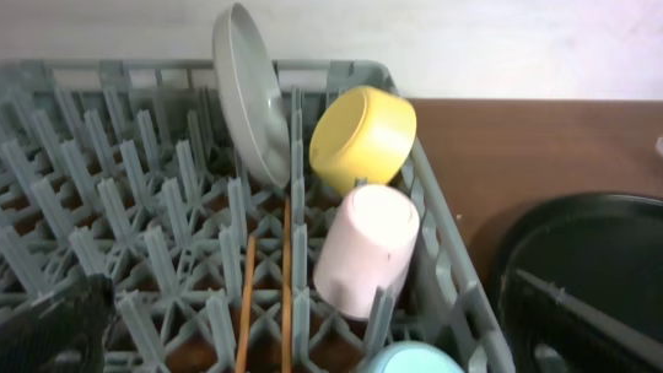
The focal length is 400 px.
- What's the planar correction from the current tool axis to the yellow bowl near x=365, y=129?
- right by 4.9 centimeters / down by 6.4 centimeters
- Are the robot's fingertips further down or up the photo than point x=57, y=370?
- up
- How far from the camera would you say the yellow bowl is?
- 35.1 centimeters
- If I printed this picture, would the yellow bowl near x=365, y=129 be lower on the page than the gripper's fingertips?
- no
